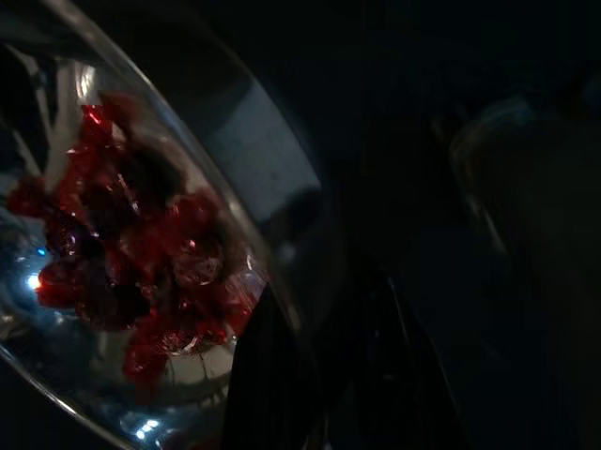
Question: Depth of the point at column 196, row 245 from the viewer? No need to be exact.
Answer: Somewhere near 129 millimeters.

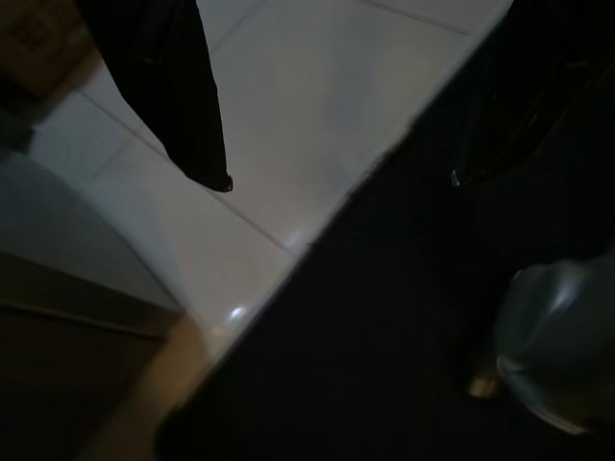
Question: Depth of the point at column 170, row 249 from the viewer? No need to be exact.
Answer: Somewhere near 799 millimeters.

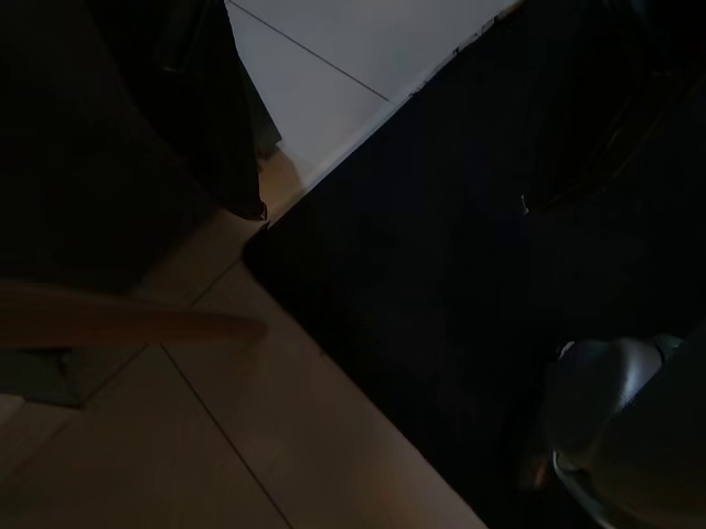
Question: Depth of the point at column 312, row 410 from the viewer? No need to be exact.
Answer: Somewhere near 619 millimeters.

